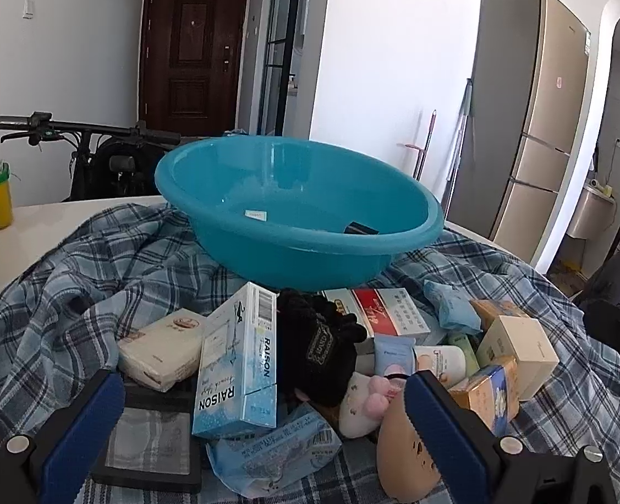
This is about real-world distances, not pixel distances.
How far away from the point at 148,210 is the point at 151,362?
1.034 feet

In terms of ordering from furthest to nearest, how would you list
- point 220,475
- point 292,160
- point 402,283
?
1. point 292,160
2. point 402,283
3. point 220,475

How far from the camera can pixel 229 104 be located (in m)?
3.806

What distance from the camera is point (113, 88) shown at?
2.218m

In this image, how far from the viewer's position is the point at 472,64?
1.590 meters

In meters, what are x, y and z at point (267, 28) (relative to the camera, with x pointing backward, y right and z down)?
(-2.667, -0.321, -2.109)

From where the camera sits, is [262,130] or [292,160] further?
[262,130]

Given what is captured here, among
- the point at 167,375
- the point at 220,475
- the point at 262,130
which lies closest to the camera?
the point at 220,475

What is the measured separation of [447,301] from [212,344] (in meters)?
0.216

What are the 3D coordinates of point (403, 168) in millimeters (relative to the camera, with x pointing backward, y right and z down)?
(-1836, 538, -473)

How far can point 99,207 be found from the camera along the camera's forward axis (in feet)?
1.487

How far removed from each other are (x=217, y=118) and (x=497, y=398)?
167.24 inches

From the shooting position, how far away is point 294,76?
2.224m

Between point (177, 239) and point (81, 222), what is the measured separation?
16.6 cm

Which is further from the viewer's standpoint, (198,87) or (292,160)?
(198,87)

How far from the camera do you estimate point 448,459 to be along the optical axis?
7.4cm

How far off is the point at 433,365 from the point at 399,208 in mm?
259

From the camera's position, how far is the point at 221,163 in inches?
18.37

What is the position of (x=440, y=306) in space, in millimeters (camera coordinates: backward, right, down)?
(-308, 128, 50)

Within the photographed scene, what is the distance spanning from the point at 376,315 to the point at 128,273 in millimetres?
253

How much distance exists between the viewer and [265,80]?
9.235 ft

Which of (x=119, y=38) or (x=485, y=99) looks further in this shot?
(x=119, y=38)

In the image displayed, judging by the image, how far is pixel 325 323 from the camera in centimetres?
22.5
